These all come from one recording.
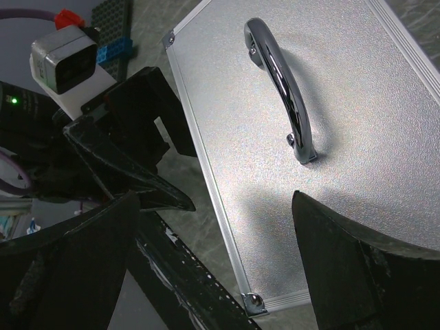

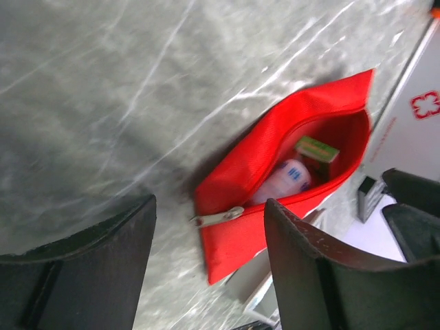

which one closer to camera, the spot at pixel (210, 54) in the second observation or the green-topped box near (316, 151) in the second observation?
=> The spot at pixel (210, 54) in the second observation
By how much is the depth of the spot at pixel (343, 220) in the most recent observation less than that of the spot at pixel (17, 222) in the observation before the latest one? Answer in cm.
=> 12.2 centimeters
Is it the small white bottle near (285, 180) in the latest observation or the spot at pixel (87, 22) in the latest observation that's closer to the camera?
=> The spot at pixel (87, 22) in the latest observation
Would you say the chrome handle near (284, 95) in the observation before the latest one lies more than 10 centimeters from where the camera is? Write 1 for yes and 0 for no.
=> 1
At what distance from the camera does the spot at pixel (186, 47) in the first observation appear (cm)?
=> 24.3 centimeters
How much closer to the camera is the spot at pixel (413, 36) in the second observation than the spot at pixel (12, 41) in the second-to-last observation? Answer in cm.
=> 23.9 centimeters
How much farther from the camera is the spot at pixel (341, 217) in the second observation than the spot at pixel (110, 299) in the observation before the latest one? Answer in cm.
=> 49.8 centimeters
